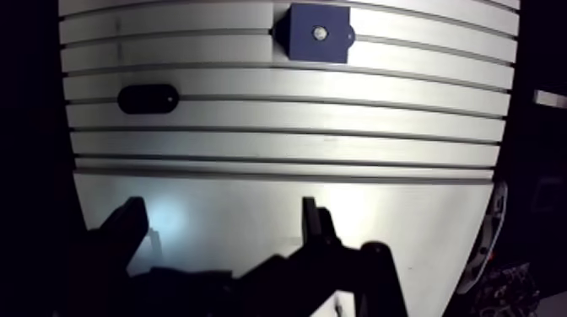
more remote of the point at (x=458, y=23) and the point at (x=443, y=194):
The point at (x=443, y=194).
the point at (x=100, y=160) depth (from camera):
51.5 cm.
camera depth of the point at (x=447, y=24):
42.6 cm.
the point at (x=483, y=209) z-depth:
54.4 cm.
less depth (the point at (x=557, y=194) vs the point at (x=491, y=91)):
The point at (x=491, y=91).
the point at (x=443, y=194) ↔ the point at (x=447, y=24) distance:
29.7 cm.
